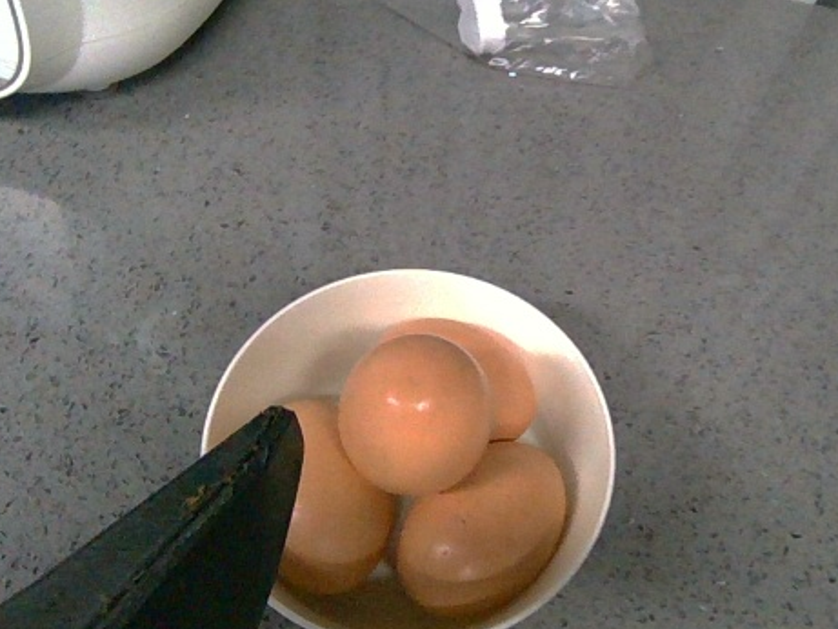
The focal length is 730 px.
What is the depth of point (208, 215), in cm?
30.4
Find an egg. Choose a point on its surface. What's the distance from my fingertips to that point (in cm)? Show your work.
Where the fingertips would meet: at (582, 432), depth ~ 10.0 cm
Egg: at (417, 409), depth ~ 18.0 cm
Ahead = object depth - fingertip depth = 18.0 - 10.0 = 8.0 cm
Right of the fingertips ~ -3.5 cm
Down from the fingertips ~ 1.2 cm
Distance = sqrt(ahead**2 + right**2 + down**2) = sqrt(8.0**2 + (-3.5)**2 + 1.2**2) = 8.8 cm
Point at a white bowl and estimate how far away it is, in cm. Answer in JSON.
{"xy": [308, 346], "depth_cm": 23.3}
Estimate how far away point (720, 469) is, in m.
0.272
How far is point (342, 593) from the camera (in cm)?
20.2
